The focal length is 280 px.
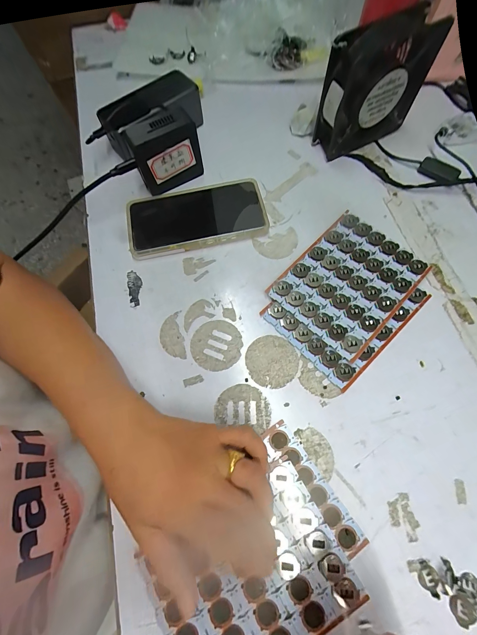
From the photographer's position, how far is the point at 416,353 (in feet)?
0.95

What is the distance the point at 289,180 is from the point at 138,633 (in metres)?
0.48

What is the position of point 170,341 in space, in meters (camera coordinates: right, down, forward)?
(-0.073, 0.026, 0.301)

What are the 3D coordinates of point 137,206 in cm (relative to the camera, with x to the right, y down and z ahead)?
(-14.0, -15.4, 38.8)

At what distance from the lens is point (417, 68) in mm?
328

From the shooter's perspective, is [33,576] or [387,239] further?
[387,239]

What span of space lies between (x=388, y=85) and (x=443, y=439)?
38.6 centimetres

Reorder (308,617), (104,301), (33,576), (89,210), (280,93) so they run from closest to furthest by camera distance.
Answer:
(33,576)
(308,617)
(104,301)
(89,210)
(280,93)

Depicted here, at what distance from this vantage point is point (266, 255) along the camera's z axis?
339mm

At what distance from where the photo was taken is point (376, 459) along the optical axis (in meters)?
0.26

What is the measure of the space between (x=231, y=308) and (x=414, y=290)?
7.95 inches

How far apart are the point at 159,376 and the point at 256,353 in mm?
102

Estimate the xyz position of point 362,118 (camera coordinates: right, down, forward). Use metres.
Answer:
(0.153, -0.247, 0.347)

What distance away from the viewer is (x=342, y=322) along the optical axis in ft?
0.96

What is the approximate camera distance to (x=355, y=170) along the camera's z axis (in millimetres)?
379

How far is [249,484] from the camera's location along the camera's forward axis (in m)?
0.21

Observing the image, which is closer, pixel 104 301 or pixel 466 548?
pixel 466 548

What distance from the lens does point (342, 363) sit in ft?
0.92

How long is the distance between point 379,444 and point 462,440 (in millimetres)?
77

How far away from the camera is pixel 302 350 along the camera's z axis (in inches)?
11.47

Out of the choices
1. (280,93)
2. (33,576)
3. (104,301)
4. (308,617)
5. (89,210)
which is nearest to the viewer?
(33,576)

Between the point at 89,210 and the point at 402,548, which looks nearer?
the point at 402,548

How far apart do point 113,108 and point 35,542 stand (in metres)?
0.45
